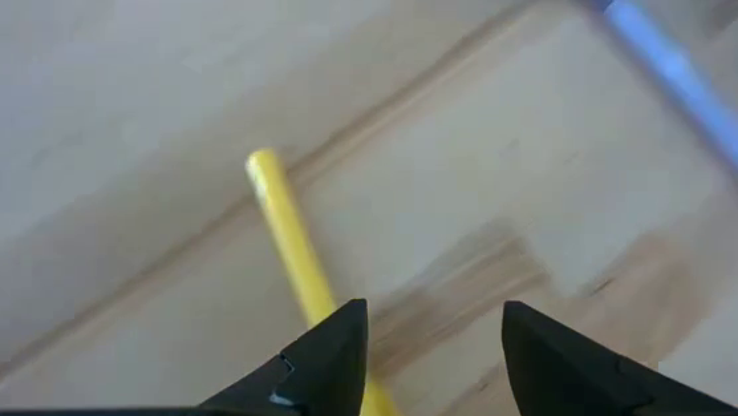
Q: Find the gripper displacement, left-right and up-down in the camera view, that aligns it with the yellow pen located at 300,259.
A) right by 0.04 meters, up by 0.00 meters B) left by 0.04 meters, up by 0.00 meters
A: B
Q: How far in front of the tool tip does the yellow pen located at 300,259 sit along the approach axis, ignoring sideways offset?
A) 0.14 meters B) 0.07 meters C) 0.03 meters D) 0.02 meters
A: C
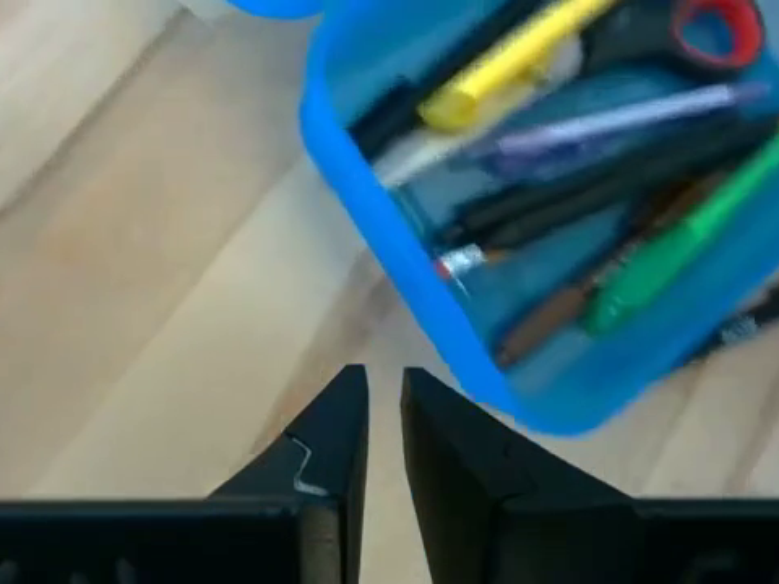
Q: Find the gripper displacement, left-right and up-down in the camera view, that aligns it with the box located at 374,195.
A) left by 0.00 meters, up by 0.03 meters B) left by 0.00 meters, down by 0.03 meters
A: A
Q: How far in front of the tool tip does the box located at 374,195 sit along the approach axis, ignoring sideways offset?
A) 0.04 meters B) 0.06 meters
A: A
